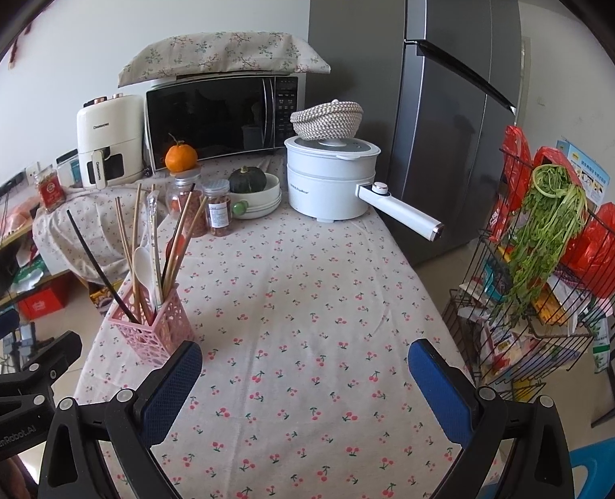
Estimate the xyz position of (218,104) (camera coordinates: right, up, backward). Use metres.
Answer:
(-0.243, 0.407, -0.571)

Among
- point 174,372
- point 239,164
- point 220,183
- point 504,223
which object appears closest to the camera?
point 174,372

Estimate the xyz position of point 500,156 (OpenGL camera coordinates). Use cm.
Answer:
(90.1, 46.4, -84.7)

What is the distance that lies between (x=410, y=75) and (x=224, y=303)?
68.1 cm

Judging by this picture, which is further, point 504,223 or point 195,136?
point 195,136

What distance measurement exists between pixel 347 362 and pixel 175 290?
0.779 feet

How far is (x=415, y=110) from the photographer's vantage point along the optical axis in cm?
51.9

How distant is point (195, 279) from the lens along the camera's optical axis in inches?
16.49

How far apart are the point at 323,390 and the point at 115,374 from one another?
0.298 m

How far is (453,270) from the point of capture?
3.111 feet

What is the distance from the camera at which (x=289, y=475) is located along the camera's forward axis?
0.567ft

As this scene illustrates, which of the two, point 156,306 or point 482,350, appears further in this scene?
point 482,350

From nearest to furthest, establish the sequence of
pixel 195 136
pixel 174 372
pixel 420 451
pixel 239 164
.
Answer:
pixel 174 372
pixel 420 451
pixel 195 136
pixel 239 164

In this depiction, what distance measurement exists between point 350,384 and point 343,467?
0.109 meters

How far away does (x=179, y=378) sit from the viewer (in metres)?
0.078

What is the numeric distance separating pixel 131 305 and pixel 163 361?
8.4cm

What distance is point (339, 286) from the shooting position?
42.5 cm

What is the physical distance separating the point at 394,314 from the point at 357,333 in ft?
0.251

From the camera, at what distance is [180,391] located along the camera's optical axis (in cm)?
7.7

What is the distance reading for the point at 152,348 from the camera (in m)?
0.239

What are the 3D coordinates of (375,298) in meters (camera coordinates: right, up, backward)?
(0.114, -0.082, -0.401)

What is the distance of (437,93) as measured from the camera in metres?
0.505

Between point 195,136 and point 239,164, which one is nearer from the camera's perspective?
point 195,136
